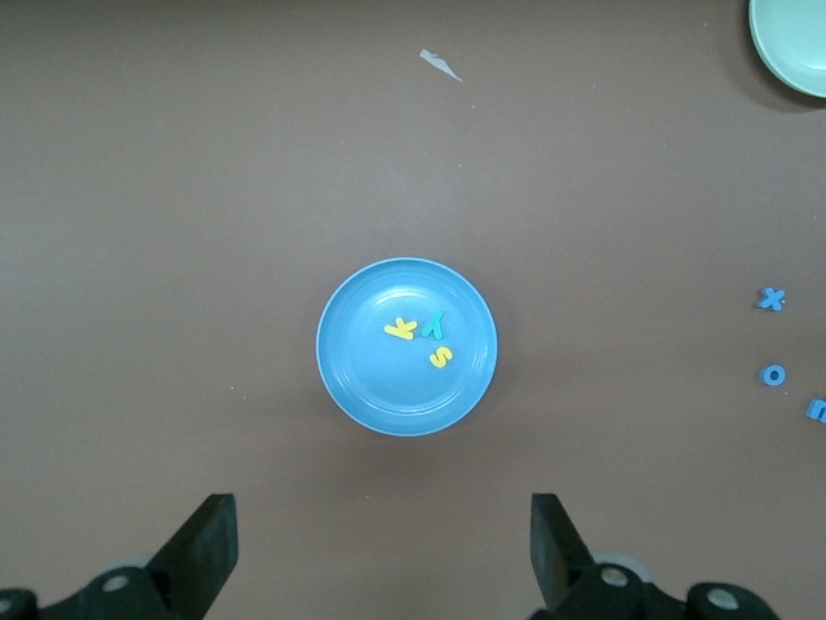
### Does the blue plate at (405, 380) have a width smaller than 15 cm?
no

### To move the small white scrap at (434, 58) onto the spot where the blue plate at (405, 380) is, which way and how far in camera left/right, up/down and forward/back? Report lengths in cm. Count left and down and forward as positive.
(+3.1, +35.3, +2.2)

